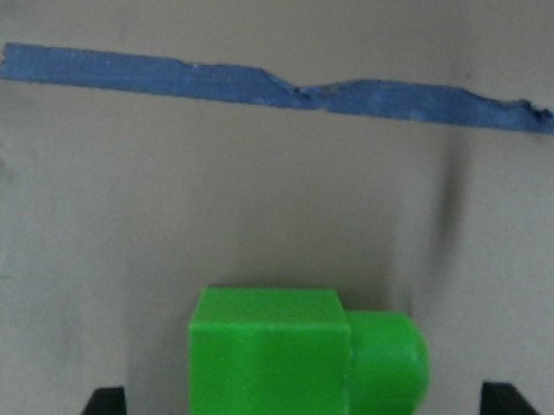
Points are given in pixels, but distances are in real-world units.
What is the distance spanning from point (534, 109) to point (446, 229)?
0.04 meters

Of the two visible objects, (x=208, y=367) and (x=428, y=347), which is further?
(x=428, y=347)

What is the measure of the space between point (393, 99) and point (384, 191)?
2.6 cm

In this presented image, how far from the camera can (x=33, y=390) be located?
0.552ft

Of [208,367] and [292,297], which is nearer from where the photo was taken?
[208,367]

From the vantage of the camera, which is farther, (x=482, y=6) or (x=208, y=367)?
(x=482, y=6)

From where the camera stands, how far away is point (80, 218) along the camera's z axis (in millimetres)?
162

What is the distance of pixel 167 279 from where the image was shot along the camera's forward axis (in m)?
0.17

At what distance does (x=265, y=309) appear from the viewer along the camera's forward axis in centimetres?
14.4

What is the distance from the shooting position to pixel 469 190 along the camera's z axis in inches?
6.41

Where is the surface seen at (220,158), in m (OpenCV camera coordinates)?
(-0.016, -0.014, 0.161)

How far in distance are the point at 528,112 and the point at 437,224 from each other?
0.04 meters

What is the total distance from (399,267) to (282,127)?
5.1 cm

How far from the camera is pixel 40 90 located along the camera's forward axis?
0.516 ft

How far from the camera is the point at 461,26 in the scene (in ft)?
0.52

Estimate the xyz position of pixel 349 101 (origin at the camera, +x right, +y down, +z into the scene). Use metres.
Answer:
(0.020, -0.029, 0.159)

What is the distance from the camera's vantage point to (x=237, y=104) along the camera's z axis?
159 millimetres

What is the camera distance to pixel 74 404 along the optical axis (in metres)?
0.17

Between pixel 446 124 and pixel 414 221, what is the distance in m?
0.03

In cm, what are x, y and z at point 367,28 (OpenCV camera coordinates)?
(2.5, -4.9, 15.7)

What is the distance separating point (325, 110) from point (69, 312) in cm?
9.3
